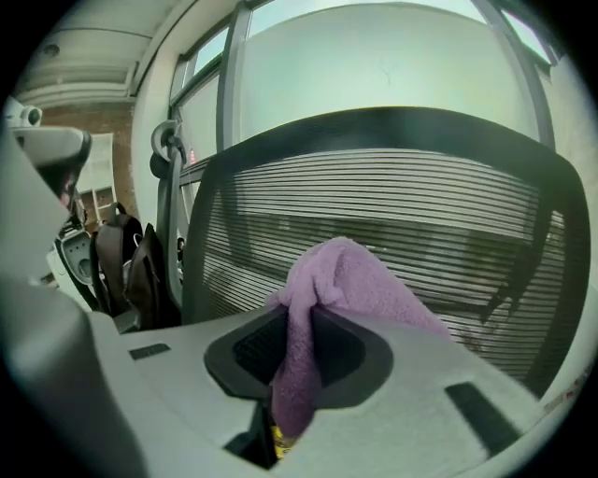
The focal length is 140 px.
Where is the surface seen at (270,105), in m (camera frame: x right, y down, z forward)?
(-0.165, -0.694, 0.592)

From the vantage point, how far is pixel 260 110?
2.048 ft

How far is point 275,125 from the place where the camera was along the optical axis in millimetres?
627

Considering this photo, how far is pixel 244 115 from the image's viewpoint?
0.67 metres

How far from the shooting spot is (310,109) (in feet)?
1.75

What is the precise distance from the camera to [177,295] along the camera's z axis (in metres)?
0.36

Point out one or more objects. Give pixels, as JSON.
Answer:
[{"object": "purple cloth", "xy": [351, 279]}]

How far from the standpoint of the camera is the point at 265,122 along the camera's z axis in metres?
0.64

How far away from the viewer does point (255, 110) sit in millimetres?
633

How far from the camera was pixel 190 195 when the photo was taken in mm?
1221

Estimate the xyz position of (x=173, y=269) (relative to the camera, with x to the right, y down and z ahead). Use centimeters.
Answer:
(-41.0, 11.4, 35.4)
